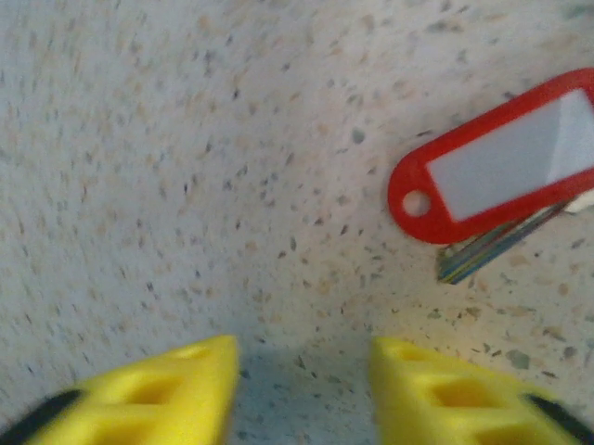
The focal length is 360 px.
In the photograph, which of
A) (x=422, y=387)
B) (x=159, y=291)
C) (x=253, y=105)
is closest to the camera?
(x=422, y=387)

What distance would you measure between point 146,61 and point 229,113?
3.0cm

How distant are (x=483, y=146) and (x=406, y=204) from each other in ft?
0.065

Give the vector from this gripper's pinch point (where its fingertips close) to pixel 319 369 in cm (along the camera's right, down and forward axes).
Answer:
(0.5, 0.6, 0.6)

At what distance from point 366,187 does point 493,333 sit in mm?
44

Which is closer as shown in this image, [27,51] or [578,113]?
[578,113]

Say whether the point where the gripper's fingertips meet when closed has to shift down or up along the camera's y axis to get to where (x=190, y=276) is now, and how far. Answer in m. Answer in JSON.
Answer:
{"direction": "up", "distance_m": 0.018}

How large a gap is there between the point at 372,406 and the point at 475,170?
66mm

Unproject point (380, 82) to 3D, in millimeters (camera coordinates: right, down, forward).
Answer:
(19, -31, 80)

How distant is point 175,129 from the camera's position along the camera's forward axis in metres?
0.101

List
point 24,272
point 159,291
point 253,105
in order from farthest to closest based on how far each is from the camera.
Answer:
point 24,272
point 159,291
point 253,105

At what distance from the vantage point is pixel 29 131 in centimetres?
12.1

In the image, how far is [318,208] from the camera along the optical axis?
91mm

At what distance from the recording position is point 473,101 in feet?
0.244

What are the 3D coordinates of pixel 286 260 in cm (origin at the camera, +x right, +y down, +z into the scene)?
(-0.3, 1.0, 9.6)

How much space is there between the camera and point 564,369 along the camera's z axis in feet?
0.256

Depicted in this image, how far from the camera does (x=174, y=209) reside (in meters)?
0.106

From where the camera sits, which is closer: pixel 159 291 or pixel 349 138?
pixel 349 138

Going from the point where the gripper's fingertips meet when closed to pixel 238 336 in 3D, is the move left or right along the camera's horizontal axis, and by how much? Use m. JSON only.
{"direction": "left", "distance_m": 0.018}

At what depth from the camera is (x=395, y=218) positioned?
0.083 meters

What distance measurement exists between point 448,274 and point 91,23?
120 millimetres

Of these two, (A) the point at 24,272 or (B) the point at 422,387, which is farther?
(A) the point at 24,272

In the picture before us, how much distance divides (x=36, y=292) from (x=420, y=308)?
13.8 cm

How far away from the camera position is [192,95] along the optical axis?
97 millimetres

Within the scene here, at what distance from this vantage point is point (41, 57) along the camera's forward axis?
11.3cm

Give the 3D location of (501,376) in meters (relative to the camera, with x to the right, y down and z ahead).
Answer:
(0.039, 0.029, 0.067)

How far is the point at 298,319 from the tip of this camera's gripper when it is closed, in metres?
0.009
